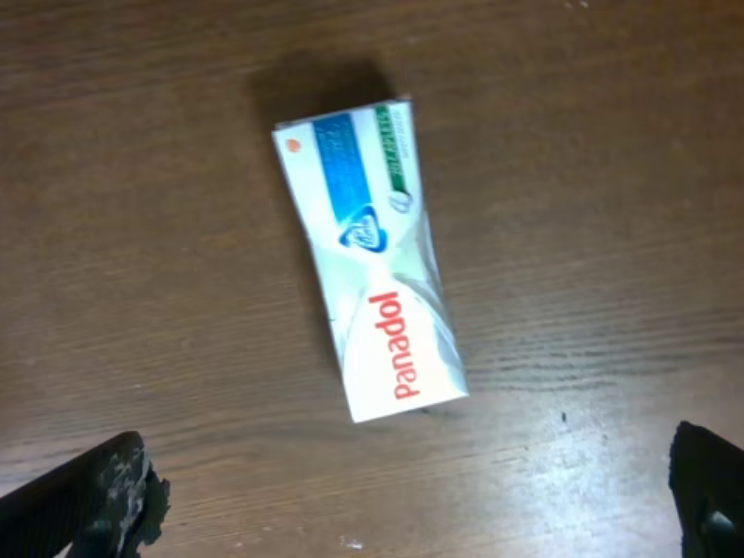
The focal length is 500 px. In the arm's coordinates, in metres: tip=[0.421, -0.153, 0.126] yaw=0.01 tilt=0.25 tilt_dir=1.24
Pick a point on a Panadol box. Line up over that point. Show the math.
Panadol box: at (369, 304)
Spot straight below the gripper: (370, 319)
Offset right in the picture ~ 0.000 m
Offset up in the picture ~ 0.006 m
Picture right, in the arm's axes = (cos(yaw), sin(yaw)) = (cos(0.01), sin(0.01)) = (1.000, 0.010)
Picture up, in the arm's axes = (-sin(yaw), cos(yaw)) = (-0.010, 1.000)
Move = offset right * picture right + offset up * picture up = 0.000 * (1.000, 0.010) + 0.006 * (-0.010, 1.000) = (0.000, 0.006) m
Goal = tip + move = (0.421, -0.153) + (0.000, 0.006) = (0.421, -0.147) m
Length of the move = sqrt(0.000**2 + 0.006**2) = 0.006 m
Lined up to begin with (within 0.02 m)? 0.006 < 0.02, so yes
